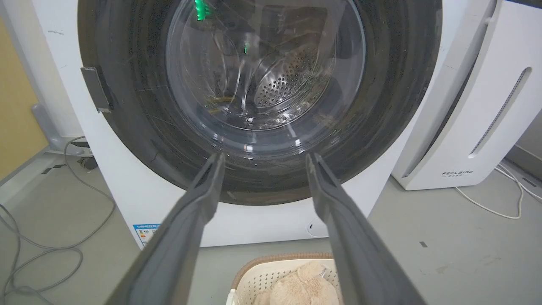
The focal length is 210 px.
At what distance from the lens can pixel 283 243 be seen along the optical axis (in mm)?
587

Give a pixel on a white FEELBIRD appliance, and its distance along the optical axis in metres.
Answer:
(478,118), 0.607 metres

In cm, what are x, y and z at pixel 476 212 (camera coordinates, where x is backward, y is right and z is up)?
(-73.1, 77.9, -24.4)

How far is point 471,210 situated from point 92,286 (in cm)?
123.1

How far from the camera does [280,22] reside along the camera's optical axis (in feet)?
1.034

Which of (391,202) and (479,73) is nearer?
(479,73)

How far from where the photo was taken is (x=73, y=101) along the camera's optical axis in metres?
0.305

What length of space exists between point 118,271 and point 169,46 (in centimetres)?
56.9

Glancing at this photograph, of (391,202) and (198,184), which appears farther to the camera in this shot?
(391,202)

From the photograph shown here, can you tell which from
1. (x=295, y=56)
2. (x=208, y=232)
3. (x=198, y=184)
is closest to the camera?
(x=198, y=184)

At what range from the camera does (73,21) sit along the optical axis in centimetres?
24.9

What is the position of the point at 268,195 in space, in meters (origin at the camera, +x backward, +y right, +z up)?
(-0.413, 0.000, -0.096)

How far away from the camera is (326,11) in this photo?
0.305 m

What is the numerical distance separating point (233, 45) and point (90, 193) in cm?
78.2

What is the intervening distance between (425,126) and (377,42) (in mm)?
554

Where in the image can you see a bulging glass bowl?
(262, 72)

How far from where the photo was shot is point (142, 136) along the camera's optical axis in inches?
12.59

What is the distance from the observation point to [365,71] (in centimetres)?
33.6

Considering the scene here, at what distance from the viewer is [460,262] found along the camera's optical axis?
576mm
